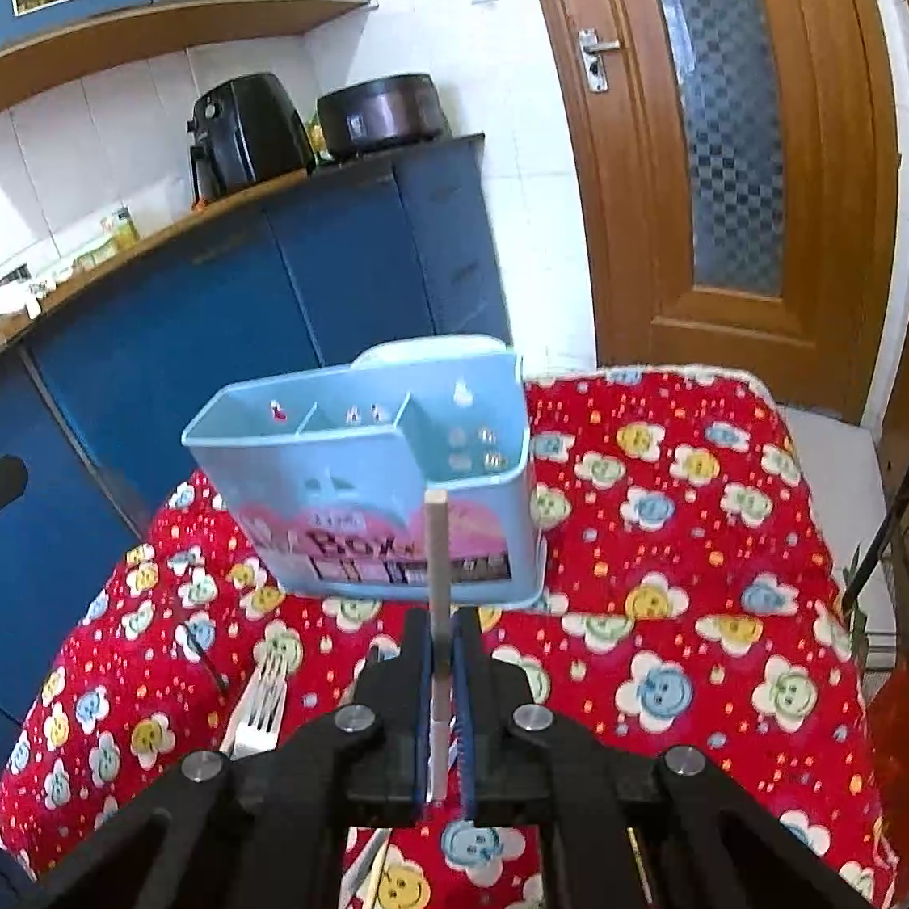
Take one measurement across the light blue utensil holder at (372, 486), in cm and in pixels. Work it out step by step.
True size ≈ 14.3 cm
Edges: (346, 364), (375, 598)
Size in the image = √((375 - 346)² + (598 - 364)²) = 236 px
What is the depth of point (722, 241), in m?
0.987
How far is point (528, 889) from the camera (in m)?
0.163
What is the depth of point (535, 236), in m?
1.280
